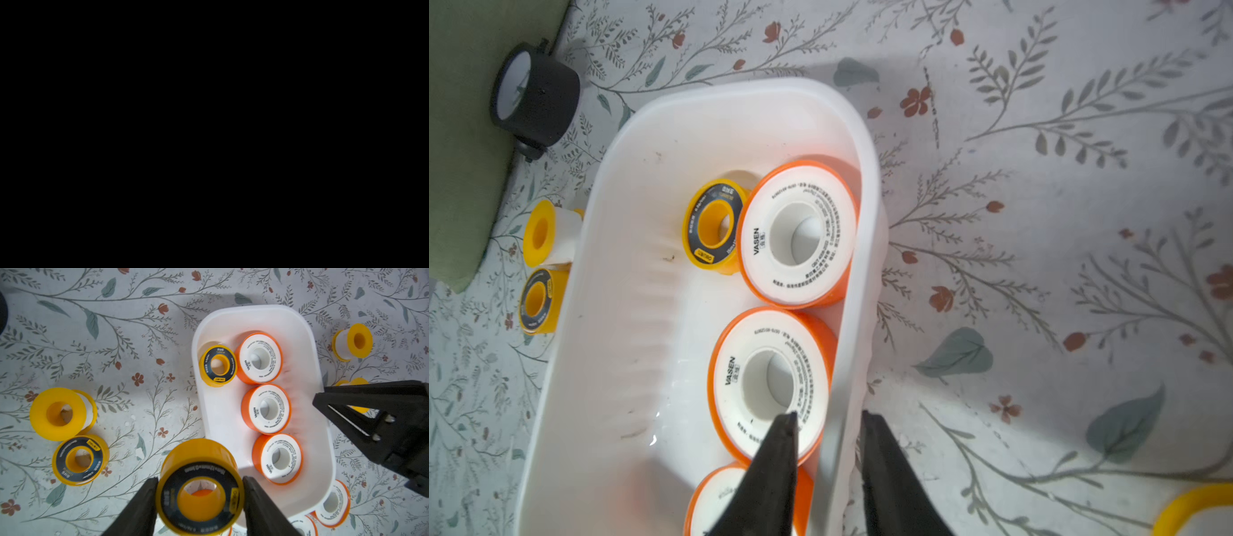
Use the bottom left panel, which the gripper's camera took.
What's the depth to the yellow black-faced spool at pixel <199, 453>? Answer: roughly 3.1 inches
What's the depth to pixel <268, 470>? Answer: roughly 8.7 inches
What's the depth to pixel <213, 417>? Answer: roughly 8.8 inches
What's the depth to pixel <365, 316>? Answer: roughly 11.5 inches
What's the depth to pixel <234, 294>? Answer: roughly 9.5 inches
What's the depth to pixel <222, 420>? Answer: roughly 8.9 inches
